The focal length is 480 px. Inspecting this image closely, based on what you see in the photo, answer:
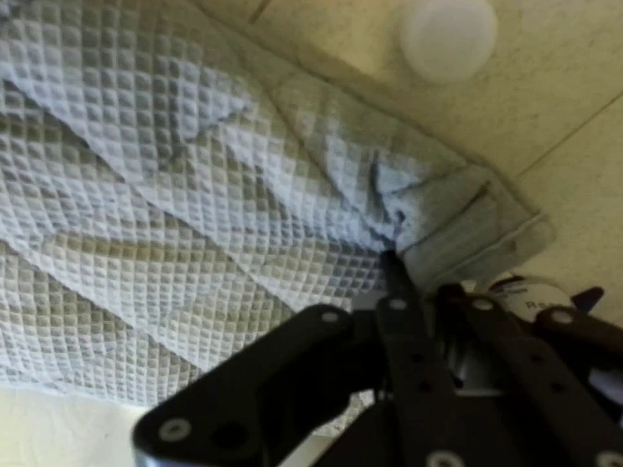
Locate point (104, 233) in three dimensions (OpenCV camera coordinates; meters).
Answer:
(-0.066, 0.000, 0.155)

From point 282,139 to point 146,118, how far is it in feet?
0.122

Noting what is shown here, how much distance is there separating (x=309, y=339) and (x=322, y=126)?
0.195 feet

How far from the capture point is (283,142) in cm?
13.4

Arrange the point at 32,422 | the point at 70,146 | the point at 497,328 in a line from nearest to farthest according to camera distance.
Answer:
the point at 497,328 < the point at 70,146 < the point at 32,422

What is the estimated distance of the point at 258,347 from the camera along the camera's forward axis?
0.107 m

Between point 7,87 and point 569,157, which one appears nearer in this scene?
point 7,87

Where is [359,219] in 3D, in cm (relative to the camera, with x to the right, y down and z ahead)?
(1.5, -0.4, 14.7)

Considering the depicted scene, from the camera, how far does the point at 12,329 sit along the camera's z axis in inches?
6.71

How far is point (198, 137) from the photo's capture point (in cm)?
13.6

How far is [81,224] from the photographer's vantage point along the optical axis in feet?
0.502

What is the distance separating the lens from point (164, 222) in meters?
0.153

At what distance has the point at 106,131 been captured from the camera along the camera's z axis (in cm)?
13.3

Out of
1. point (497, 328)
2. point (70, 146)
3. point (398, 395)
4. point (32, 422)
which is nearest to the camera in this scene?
point (398, 395)

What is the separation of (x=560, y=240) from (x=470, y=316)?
0.334ft

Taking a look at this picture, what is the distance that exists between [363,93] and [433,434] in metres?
0.110

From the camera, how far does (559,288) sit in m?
0.212

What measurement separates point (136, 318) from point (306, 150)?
90 mm

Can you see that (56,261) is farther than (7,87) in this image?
Yes

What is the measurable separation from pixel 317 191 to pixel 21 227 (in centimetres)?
9.4

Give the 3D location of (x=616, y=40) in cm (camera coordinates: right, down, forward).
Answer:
(9.7, -6.1, 14.9)

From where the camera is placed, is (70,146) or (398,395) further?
(70,146)

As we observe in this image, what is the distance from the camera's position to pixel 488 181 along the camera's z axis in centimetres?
14.2
